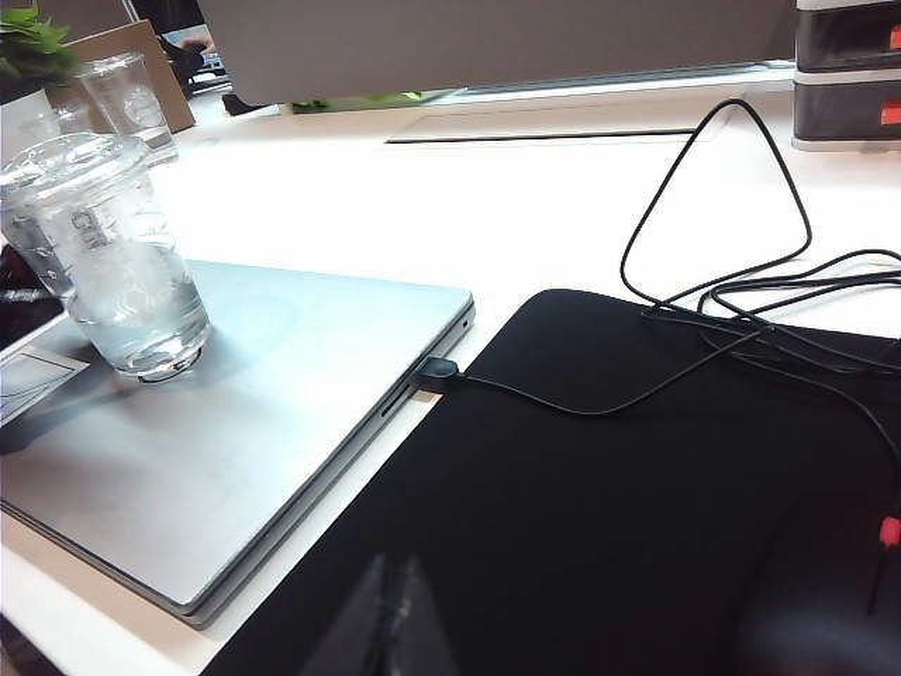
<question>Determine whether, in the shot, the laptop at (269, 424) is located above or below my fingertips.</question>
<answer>Above.</answer>
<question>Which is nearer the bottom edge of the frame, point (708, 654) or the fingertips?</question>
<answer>Point (708, 654).</answer>
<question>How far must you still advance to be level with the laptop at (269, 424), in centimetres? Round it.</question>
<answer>19 centimetres.</answer>
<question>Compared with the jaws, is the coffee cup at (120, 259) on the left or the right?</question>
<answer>Left.</answer>
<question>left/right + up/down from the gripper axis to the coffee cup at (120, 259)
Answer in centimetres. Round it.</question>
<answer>Left by 18 centimetres; down by 7 centimetres.</answer>
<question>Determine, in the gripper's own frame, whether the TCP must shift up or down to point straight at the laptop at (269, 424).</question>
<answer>Down.</answer>
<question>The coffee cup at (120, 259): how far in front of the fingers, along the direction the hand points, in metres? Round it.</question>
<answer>0.26 metres.</answer>
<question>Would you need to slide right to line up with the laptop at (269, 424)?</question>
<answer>Nope.</answer>
